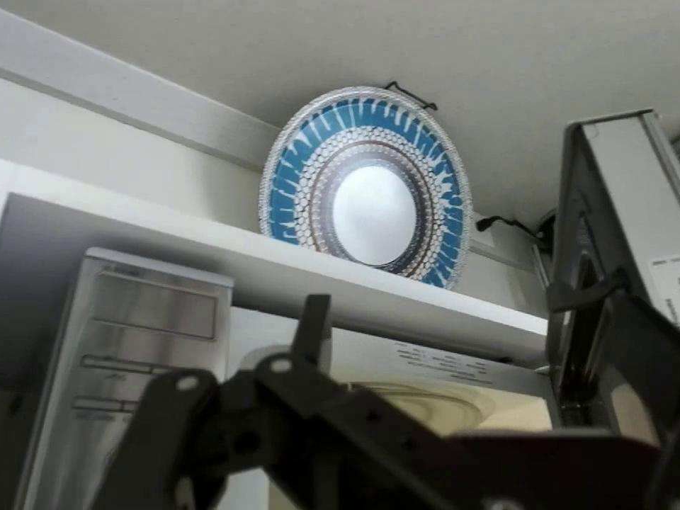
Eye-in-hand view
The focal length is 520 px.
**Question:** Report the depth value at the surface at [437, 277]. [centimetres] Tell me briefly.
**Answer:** Depth: 90.9 cm.

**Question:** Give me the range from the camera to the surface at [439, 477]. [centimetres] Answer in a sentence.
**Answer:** The depth is 7.5 cm.

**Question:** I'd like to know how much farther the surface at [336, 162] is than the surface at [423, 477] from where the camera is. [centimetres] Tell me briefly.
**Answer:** 74.3 cm more distance.

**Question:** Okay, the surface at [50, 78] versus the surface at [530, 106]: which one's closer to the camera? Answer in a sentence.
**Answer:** Pretty sure it's the surface at [50, 78].

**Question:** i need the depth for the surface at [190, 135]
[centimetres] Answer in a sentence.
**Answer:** That's 82.5 cm.

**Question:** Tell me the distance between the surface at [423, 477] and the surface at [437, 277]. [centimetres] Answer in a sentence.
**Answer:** The distance is about 84.8 cm.

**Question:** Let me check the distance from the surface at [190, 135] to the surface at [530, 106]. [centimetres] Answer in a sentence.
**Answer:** It comes to 57.7 cm.

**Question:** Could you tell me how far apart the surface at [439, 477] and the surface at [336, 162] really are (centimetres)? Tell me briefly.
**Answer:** About 76.5 cm apart.

